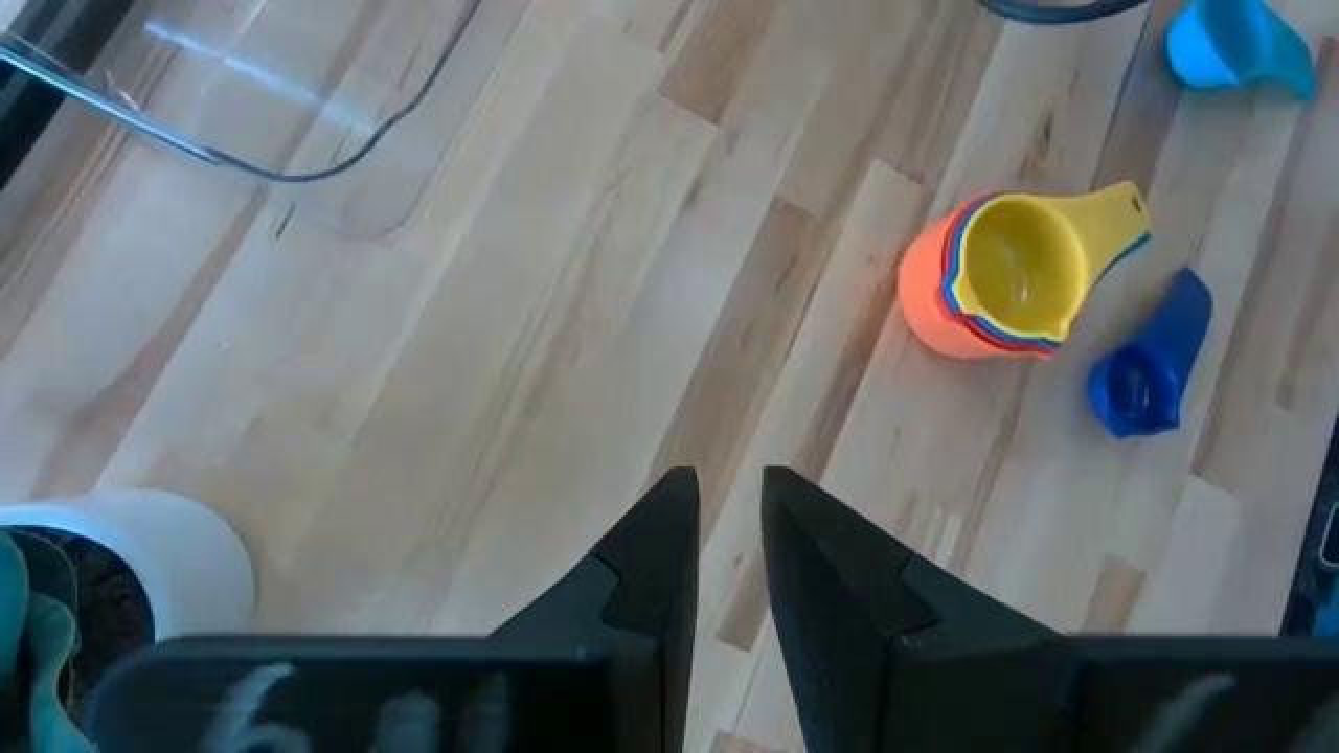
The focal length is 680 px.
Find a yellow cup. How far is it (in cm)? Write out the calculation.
Pixel: (1034, 249)
Edge pixels: (1041, 196), (1054, 344)
Size in the image = √((1054 − 1041)² + (344 − 196)²) = 149 px
Real size ≈ 7.5 cm
Distance = focal length × real size / size in the image = 680 × 7.5 / 149 = 34.2 cm
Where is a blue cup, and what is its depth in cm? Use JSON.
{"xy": [1141, 375], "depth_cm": 40.2}
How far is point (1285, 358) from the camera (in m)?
0.440
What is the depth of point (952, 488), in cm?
38.1
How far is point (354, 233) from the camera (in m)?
0.329
